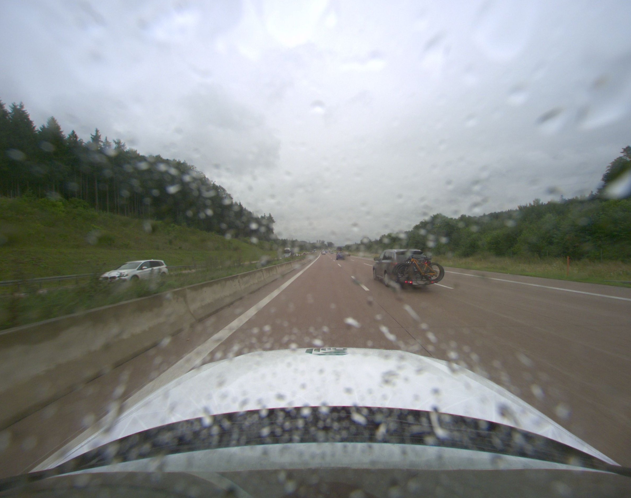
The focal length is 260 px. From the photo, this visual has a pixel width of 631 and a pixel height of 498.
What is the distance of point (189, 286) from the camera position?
6.02m

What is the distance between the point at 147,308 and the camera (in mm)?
4540

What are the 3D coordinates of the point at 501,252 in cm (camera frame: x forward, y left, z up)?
(3966, -2957, -59)

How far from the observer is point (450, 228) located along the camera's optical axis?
226 feet

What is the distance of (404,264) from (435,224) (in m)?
71.6

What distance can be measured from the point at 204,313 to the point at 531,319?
7.38m

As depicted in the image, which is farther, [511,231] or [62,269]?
[511,231]

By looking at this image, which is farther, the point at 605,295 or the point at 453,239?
the point at 453,239

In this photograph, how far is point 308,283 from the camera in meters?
12.7

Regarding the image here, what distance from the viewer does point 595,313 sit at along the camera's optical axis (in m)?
5.81

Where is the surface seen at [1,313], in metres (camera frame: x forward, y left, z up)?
(2.98, 3.52, -0.71)

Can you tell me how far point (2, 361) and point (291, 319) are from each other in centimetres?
417

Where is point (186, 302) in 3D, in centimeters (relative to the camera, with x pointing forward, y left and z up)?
(571, 283, -117)

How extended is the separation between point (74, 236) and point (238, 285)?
41.5 meters

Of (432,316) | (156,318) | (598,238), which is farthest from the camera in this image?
(598,238)

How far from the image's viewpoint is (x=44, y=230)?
35.3m

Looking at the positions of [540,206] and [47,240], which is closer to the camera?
[47,240]

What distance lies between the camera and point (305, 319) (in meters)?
5.80

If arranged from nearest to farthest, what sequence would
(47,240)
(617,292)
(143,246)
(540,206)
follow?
(617,292) → (47,240) → (143,246) → (540,206)

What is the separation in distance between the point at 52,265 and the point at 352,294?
33.4m

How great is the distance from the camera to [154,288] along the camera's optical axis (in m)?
5.13

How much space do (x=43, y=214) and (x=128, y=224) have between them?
18.9 m

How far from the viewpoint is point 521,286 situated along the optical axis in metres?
10.2
